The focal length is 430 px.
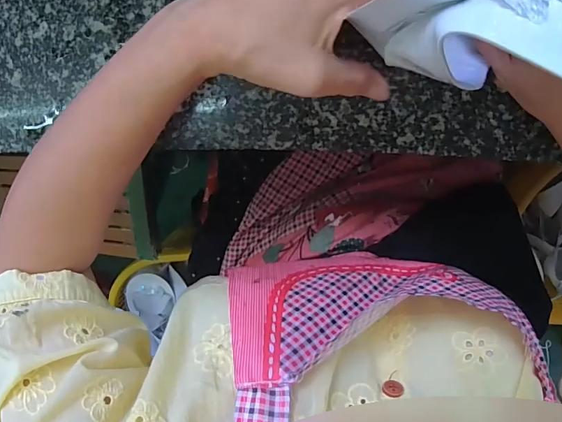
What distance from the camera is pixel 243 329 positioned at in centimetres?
23.1

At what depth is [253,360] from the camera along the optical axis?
0.214m

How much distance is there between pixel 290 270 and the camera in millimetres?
282

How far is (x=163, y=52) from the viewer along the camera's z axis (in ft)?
0.600

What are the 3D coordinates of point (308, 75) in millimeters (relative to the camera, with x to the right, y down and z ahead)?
(12, -61, 186)

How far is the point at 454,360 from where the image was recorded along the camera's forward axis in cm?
21.9

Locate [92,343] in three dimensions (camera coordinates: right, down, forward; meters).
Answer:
(-0.103, 0.072, 0.210)

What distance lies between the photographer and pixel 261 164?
1.385 feet

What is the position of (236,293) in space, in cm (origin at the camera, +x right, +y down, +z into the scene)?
(-2.7, 5.0, 25.6)

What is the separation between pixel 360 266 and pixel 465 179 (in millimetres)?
188

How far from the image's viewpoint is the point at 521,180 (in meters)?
0.723

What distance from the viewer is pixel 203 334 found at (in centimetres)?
24.5

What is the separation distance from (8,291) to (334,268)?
0.212 metres

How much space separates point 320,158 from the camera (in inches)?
15.52

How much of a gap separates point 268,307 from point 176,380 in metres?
0.068

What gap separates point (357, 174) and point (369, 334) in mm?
188
